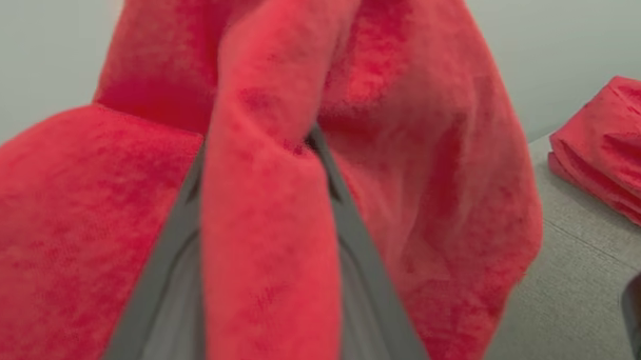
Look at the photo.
Relative to the camera, the seat at <586, 325> sits at a depth of 473 mm.
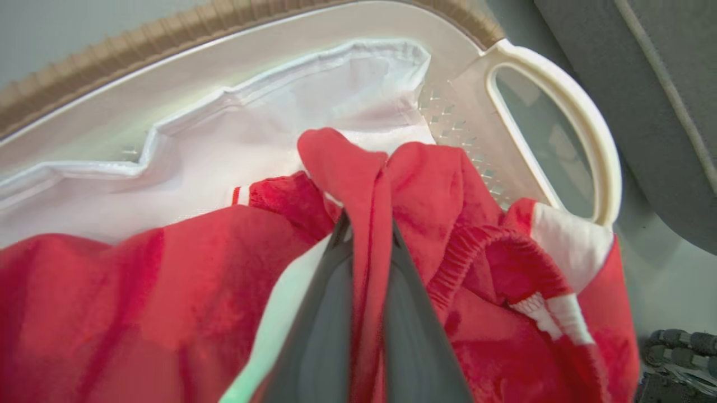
Relative to the camera, the basket handle at <605, 151> sits at a depth of 120 mm.
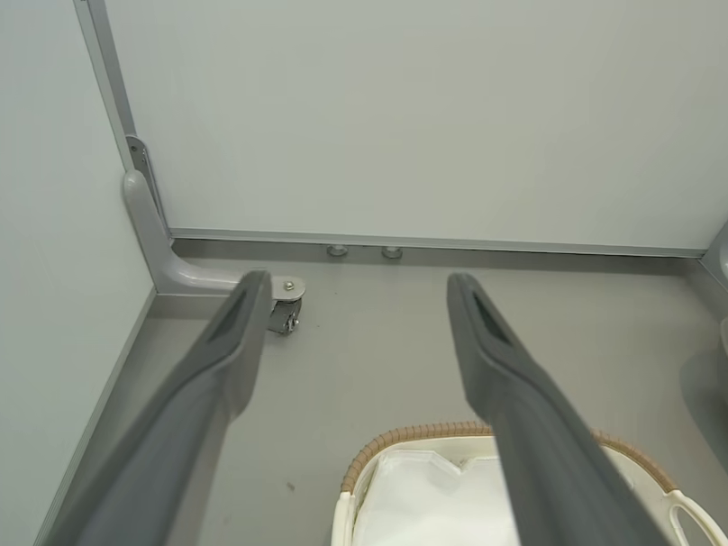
Relative to the camera, the white basket at <706, 527> sits at a depth of 351 mm.
